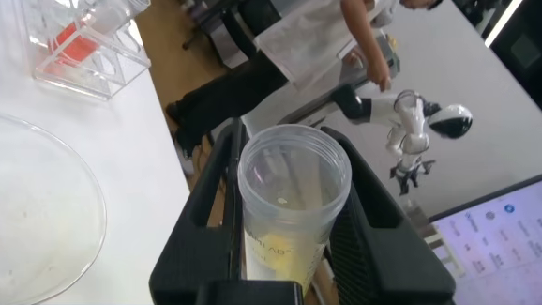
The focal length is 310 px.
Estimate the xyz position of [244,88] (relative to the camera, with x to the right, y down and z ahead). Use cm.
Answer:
(-12.7, -30.1, 143.1)

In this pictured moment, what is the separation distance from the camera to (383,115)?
73.32 inches

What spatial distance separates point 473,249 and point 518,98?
55.69 inches

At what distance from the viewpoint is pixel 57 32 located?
310 millimetres

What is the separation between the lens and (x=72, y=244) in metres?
0.23

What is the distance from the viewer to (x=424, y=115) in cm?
181.6

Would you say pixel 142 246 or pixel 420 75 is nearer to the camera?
pixel 142 246

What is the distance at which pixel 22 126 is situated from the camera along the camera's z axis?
9.49 inches

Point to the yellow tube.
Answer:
(291, 211)

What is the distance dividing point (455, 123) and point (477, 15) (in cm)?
305.9

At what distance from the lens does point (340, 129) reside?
124.15 inches

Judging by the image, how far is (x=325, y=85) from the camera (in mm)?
1924

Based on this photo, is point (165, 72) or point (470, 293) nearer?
point (165, 72)

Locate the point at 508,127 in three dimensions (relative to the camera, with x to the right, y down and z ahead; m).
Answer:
(2.052, -0.219, 2.688)

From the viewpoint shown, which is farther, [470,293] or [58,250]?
[470,293]

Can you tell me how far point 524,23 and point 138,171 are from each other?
4921mm

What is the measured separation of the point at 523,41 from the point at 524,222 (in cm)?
265.1

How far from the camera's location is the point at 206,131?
5.178 ft
